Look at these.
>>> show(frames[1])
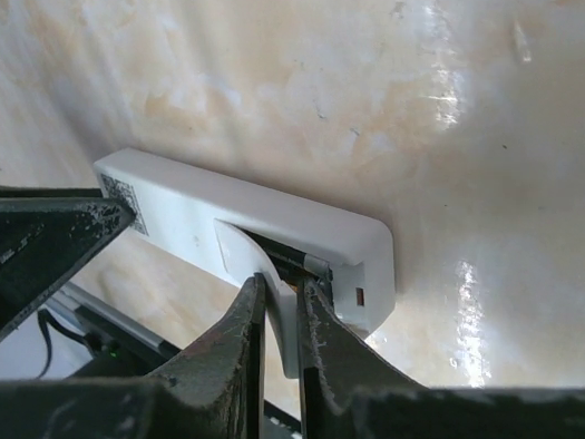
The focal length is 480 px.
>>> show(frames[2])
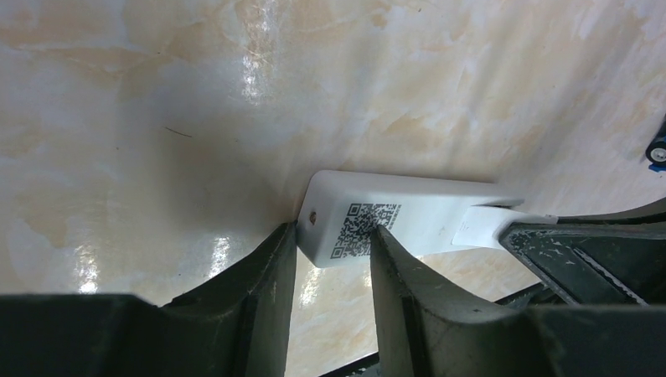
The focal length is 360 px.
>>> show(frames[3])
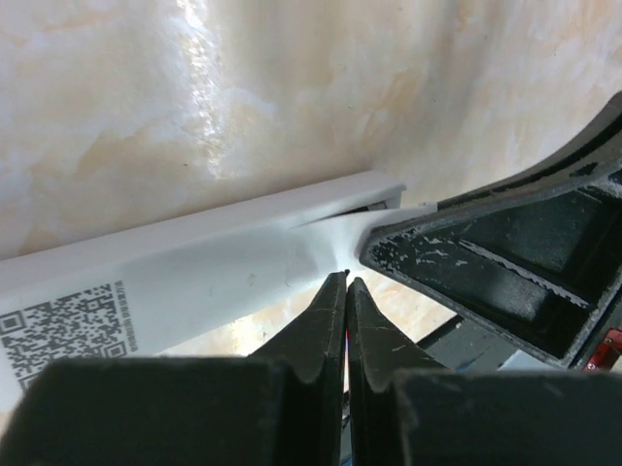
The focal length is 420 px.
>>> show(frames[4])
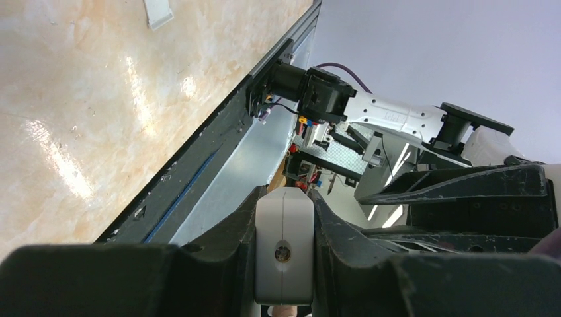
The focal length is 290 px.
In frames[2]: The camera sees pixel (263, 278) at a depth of 9 centimetres.
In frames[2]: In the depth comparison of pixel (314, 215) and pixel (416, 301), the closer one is pixel (416, 301).
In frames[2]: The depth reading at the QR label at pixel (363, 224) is 14 centimetres.
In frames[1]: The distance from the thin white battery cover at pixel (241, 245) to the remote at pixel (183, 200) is 3 centimetres.
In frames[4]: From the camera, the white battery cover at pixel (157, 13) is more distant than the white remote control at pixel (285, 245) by 13 centimetres.
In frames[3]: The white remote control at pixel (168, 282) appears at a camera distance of 12 centimetres.
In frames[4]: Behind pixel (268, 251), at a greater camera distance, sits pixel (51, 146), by 9 centimetres.
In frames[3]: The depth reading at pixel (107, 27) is 11 centimetres.
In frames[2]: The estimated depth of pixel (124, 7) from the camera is 8 centimetres.
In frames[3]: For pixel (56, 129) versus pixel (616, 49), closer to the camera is pixel (56, 129).
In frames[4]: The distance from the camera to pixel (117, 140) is 23 centimetres.
